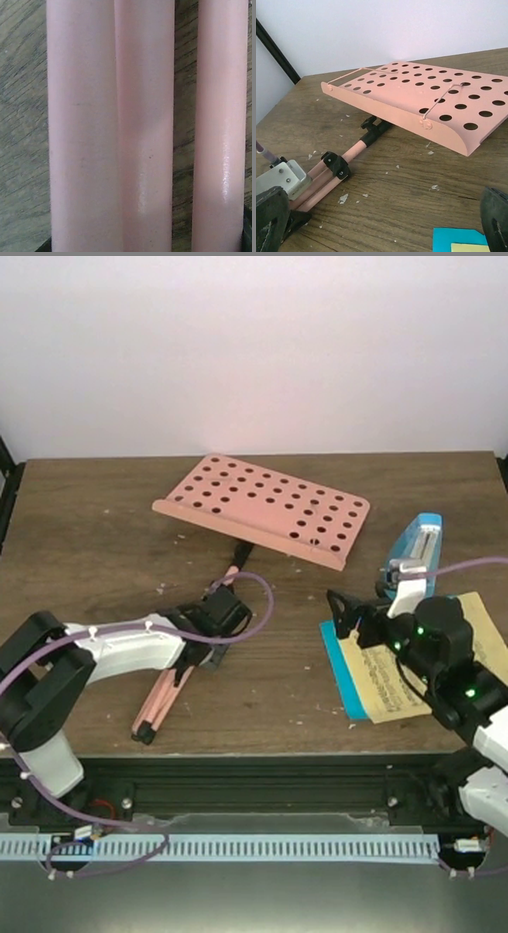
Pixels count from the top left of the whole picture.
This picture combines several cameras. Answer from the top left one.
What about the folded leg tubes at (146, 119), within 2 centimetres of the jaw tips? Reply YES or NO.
NO

